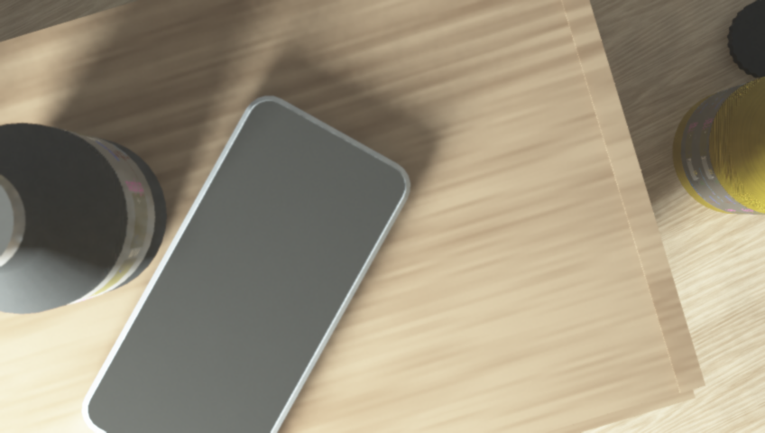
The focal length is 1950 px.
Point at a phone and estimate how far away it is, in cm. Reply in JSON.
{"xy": [251, 280], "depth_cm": 74.0}
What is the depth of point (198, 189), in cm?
74.8
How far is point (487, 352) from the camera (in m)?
0.749
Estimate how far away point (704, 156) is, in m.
1.250
